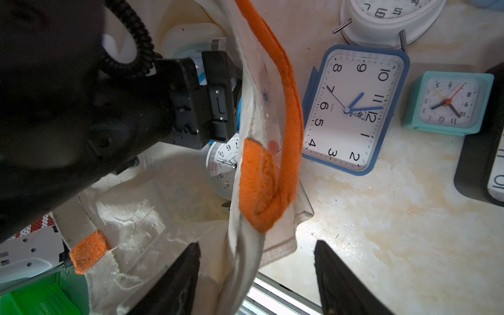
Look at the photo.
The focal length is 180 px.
If the picture were mirrored top-to-bottom, would the small pale clock at pixel column 449, row 96 then sit nearer the top edge than the white round clock at pixel column 380, row 17? Yes.
With pixel columns counted from the left edge, is the white round clock at pixel column 380, row 17's column minus the centre column negative or positive? Positive.
